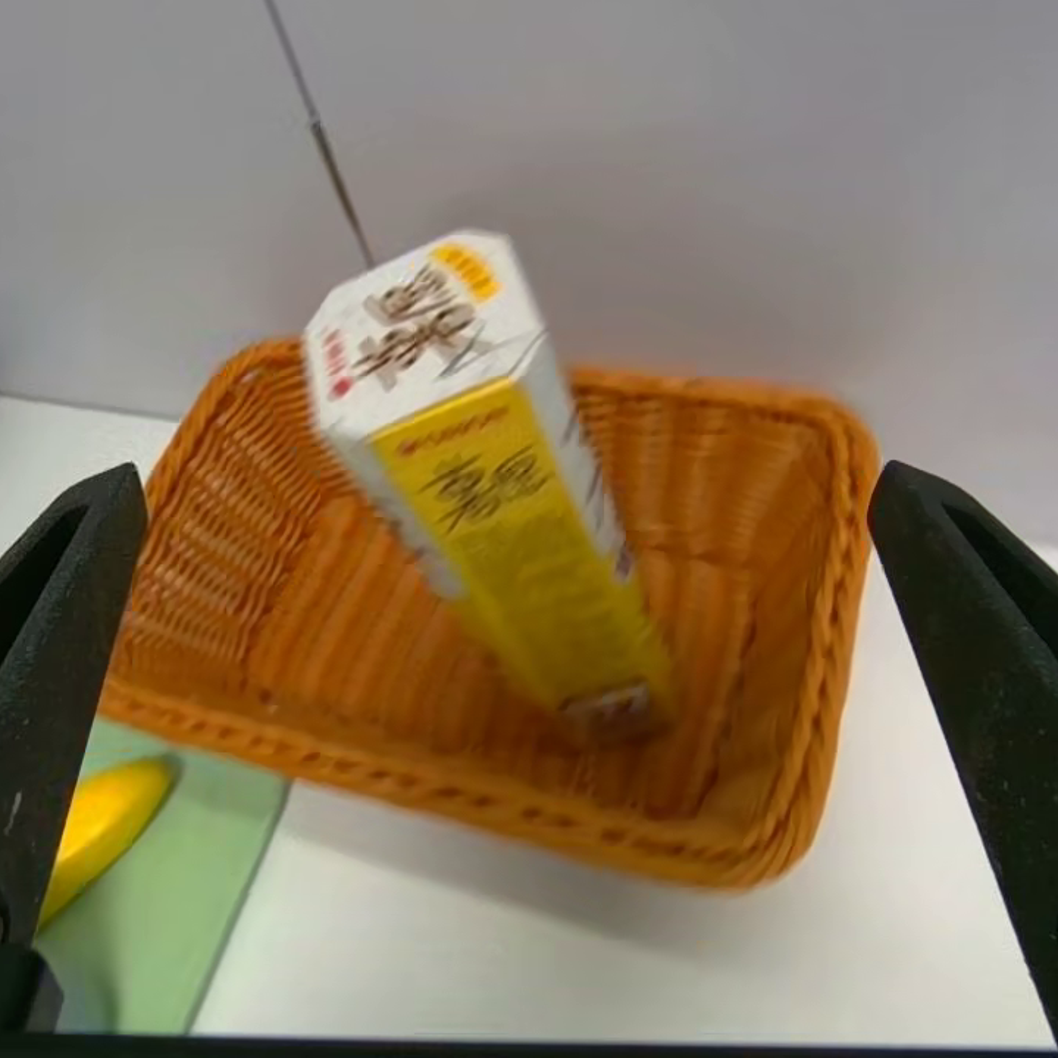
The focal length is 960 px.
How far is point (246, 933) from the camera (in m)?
0.396
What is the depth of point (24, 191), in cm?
44.0
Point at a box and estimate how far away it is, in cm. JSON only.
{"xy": [444, 413], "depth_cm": 22.3}
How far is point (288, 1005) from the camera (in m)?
0.376
